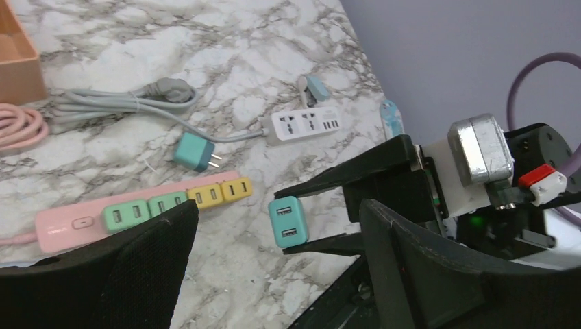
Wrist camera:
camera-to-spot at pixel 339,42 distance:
0.680 metres
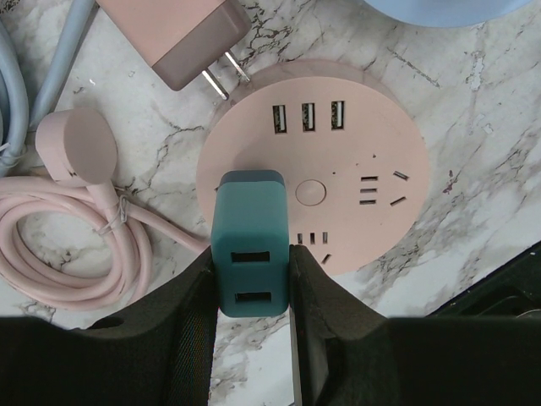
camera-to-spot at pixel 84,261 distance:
0.238 metres
